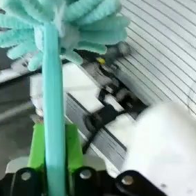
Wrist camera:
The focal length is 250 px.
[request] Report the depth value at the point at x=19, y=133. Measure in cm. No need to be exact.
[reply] I'd say 291 cm.
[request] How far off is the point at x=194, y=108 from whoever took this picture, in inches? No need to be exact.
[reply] It's roughly 29 in from the lens.
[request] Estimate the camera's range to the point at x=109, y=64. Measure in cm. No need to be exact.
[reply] 93 cm from the camera.
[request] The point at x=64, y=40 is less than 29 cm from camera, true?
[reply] Yes.
